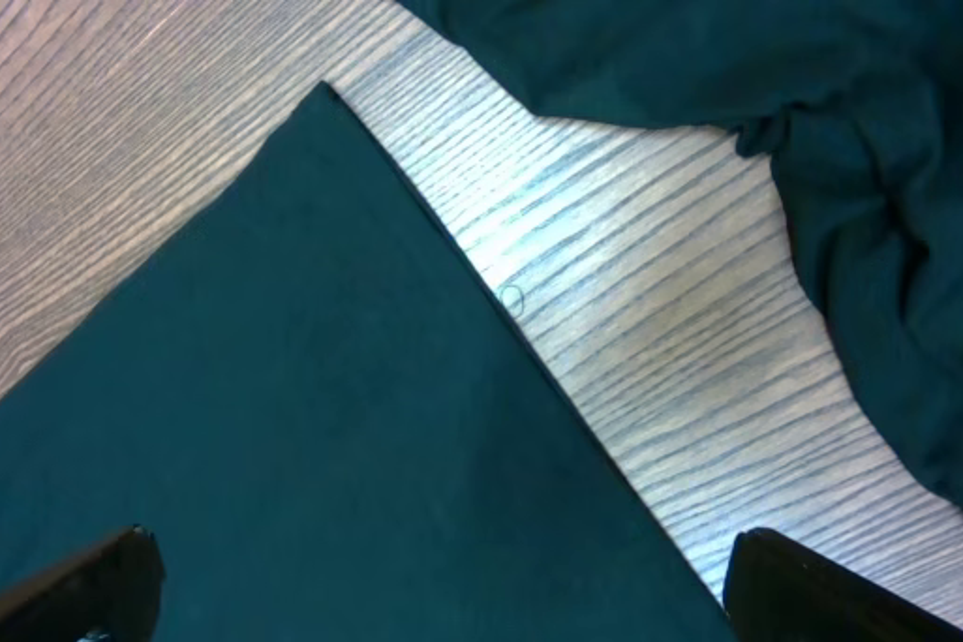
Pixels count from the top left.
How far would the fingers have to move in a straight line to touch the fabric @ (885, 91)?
I'd put it at 9.3 in.
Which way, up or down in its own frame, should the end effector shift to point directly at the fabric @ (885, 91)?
It's up.
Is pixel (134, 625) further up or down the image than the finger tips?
In the image, pixel (134, 625) appears further down.
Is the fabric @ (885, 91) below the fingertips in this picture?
No.
